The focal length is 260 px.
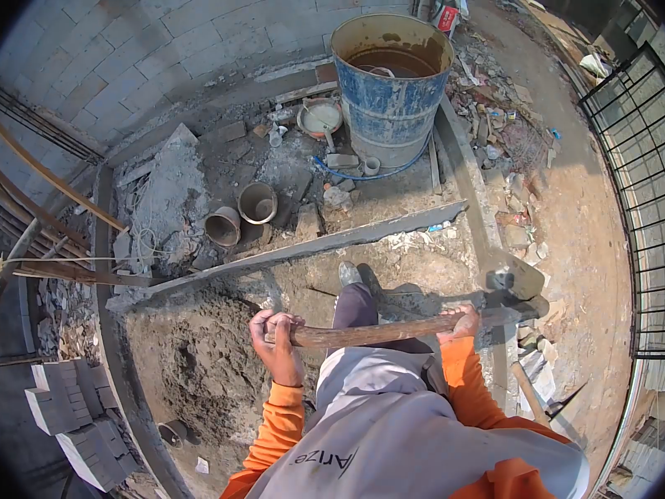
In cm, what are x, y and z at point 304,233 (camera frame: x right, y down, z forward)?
(-17.1, -10.1, 157.4)

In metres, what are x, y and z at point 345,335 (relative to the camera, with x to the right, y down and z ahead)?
(0.021, 0.146, 0.420)

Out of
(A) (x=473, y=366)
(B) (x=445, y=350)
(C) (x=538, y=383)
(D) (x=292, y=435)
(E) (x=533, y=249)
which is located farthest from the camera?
(E) (x=533, y=249)

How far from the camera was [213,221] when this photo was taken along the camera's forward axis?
4.942ft

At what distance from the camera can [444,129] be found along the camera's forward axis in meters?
1.52

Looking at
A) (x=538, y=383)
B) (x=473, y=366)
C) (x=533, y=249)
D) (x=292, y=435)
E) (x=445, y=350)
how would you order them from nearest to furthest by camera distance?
1. (x=292, y=435)
2. (x=473, y=366)
3. (x=445, y=350)
4. (x=538, y=383)
5. (x=533, y=249)

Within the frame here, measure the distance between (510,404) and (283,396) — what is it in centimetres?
164.2

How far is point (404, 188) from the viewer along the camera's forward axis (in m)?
1.68

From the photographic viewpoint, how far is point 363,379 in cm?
48.7

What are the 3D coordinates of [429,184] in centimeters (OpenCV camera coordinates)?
(69.9, -46.8, 171.5)

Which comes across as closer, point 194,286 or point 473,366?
point 473,366

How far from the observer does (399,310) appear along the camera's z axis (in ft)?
4.70

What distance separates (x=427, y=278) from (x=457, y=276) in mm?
208

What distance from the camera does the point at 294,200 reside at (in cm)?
167.0

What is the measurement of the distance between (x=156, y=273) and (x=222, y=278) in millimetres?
752

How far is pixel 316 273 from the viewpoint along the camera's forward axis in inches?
60.55

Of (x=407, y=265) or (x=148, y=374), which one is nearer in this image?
(x=407, y=265)

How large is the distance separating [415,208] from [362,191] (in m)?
0.38

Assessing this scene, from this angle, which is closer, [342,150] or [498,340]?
[498,340]

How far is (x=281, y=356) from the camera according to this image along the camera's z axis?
37.9 centimetres

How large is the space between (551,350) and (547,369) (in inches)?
17.68

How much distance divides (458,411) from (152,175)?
255.3 centimetres

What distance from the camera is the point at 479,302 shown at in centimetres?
138.6
